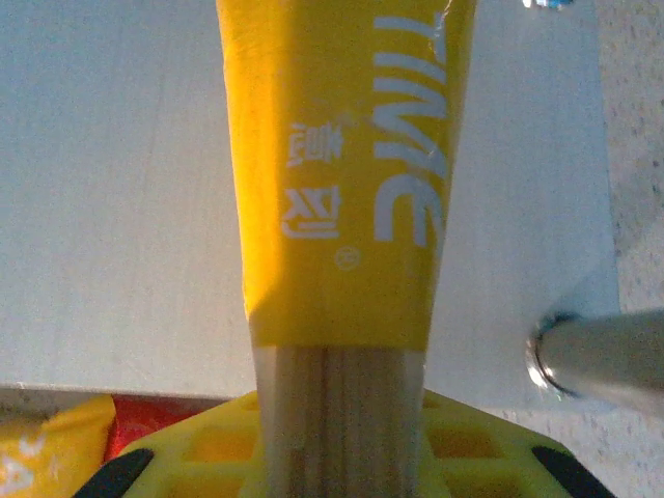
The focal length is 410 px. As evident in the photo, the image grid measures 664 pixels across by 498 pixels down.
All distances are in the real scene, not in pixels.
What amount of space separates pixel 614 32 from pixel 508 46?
0.135 m

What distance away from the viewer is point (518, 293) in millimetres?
149

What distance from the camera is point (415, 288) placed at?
6.0cm

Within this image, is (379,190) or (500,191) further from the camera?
(500,191)

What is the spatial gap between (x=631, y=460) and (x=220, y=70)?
0.865 ft

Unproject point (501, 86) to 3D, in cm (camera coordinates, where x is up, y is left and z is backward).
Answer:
(6.7, -6.8, -16.2)

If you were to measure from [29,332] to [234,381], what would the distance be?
0.250 feet

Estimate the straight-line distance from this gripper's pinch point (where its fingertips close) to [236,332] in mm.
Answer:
63

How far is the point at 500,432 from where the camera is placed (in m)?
0.068

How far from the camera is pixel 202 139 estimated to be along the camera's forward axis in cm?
15.8

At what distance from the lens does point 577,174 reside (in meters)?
0.156

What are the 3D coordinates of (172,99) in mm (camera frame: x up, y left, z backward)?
(62, 64, -161)

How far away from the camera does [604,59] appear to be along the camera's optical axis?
0.240 meters

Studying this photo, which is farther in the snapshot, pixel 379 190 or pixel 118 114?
pixel 118 114

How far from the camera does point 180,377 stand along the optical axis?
0.464 feet

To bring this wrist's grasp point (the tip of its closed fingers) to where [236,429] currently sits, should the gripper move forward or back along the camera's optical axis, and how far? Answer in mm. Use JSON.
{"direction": "back", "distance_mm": 23}

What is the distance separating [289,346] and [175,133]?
0.129 metres

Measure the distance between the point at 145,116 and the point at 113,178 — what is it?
0.028m

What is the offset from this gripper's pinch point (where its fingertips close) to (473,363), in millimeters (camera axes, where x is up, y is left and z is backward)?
(-5, -48, -51)

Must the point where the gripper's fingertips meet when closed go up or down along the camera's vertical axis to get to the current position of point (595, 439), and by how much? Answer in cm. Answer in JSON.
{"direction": "down", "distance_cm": 5.8}

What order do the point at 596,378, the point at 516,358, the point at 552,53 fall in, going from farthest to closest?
the point at 552,53 → the point at 516,358 → the point at 596,378

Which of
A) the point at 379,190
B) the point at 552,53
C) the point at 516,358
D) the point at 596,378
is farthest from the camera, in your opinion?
the point at 552,53

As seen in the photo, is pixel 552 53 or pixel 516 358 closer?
pixel 516 358

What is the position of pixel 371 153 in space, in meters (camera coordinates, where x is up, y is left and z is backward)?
(0.015, -0.006, -0.061)

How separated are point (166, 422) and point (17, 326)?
0.234 feet

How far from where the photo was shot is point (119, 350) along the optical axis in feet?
0.470

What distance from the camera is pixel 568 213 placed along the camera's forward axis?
0.503 feet
